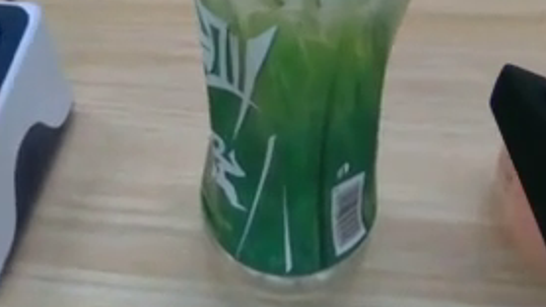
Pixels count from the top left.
Input: Please determine how far apart pixel (164, 52) and pixel (318, 201) are. [cm]
Output: Just about 19.4 cm.
Input: I want to know how far pixel (138, 302) is from the camera. [cm]
Output: Somewhere near 29.0 cm.
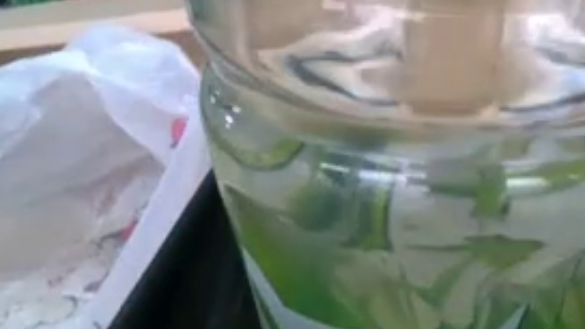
Input: Please determine how far apart pixel (35, 287) and pixel (160, 104) are. [cm]
Output: Just about 20.1 cm.
Input: I want to know how far pixel (76, 312) is from the camera. [cm]
Output: Somewhere near 58.4 cm.
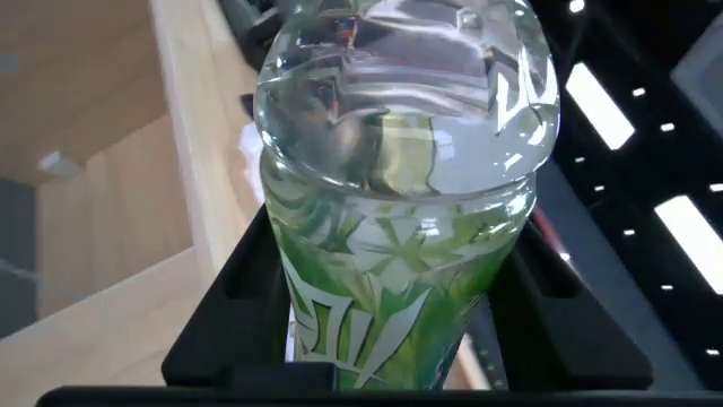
Input: Please determine how far apart pixel (122, 341) and pixel (242, 51) are. [cm]
Output: Just about 69.3 cm.
Input: I want to know how far pixel (78, 345) is from the camera. [cm]
Output: Somewhere near 43.1 cm.
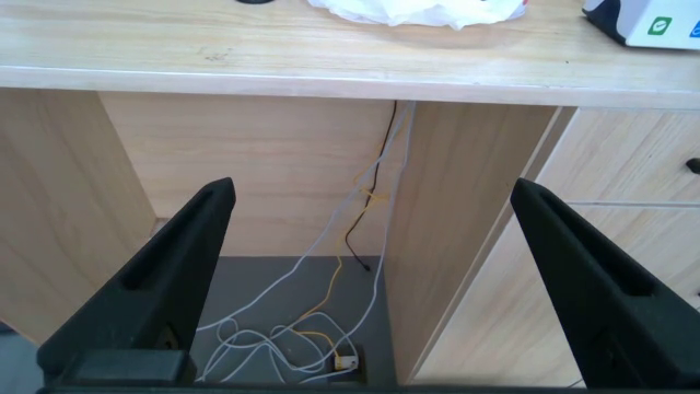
Input: Please determine how far apart pixel (483, 162) and pixel (466, 269) are. [cm]
Output: Just about 17.2 cm.
Input: I want to know how far pixel (428, 349) is from the camera. [cm]
Output: Somewhere near 82.8 cm.
